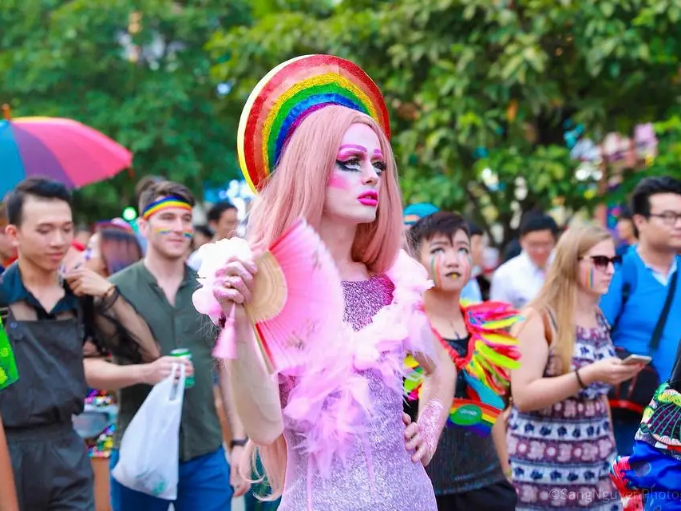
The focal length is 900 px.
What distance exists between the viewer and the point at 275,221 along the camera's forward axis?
8.16 feet

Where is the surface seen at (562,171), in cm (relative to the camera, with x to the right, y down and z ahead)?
(226, -86, 910)

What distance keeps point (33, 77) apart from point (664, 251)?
1237cm

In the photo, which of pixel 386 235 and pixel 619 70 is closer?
pixel 386 235

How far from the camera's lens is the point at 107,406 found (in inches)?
240

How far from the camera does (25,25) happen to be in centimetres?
1559

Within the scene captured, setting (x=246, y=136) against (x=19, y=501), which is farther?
(x=19, y=501)

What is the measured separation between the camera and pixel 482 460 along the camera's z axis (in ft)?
13.2

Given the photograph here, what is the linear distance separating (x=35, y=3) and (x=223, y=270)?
49.0 feet

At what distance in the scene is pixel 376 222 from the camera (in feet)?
9.08

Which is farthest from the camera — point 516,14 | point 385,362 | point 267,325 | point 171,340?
point 516,14

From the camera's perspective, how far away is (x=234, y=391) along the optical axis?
2220 mm

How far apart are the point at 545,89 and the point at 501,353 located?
5.29 m

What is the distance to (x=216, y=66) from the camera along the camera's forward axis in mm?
11058

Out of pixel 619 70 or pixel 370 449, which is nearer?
pixel 370 449

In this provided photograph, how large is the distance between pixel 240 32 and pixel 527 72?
3.82m

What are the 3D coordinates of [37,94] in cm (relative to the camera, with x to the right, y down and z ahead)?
(-534, -283, 1592)

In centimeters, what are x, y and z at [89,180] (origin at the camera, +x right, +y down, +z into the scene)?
(-169, -50, 610)

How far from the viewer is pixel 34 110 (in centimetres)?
1558

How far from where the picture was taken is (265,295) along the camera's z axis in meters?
2.12

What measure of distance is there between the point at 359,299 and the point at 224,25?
15.0 metres

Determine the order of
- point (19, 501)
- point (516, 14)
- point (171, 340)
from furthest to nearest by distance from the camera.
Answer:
point (516, 14) → point (171, 340) → point (19, 501)

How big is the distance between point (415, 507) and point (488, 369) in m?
1.63
